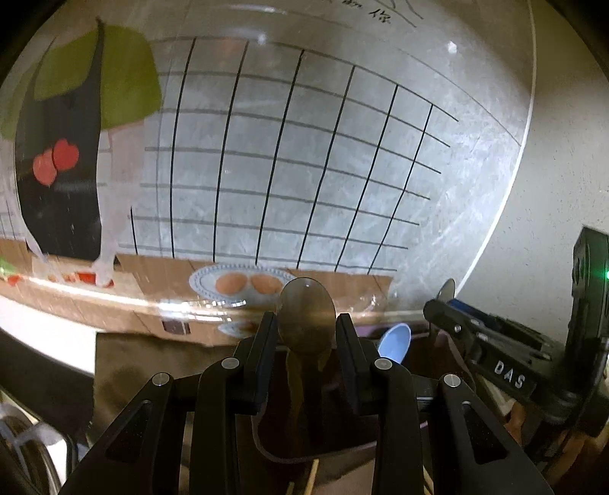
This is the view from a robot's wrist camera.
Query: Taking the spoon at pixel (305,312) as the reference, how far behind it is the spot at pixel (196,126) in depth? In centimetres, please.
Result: With the spoon at pixel (305,312) set to zero depth, the spot at pixel (196,126) sits at 2.2 cm.
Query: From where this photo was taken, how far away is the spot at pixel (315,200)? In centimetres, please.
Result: The distance from the camera to the spot at pixel (315,200) comes out to 19.4 cm.
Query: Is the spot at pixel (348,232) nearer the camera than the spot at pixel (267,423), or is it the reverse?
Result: When the spot at pixel (348,232) and the spot at pixel (267,423) are compared by distance to the camera, the closer is the spot at pixel (267,423).
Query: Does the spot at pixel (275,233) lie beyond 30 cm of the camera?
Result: no
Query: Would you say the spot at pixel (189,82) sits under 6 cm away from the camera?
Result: no
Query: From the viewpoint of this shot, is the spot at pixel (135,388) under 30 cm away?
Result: yes
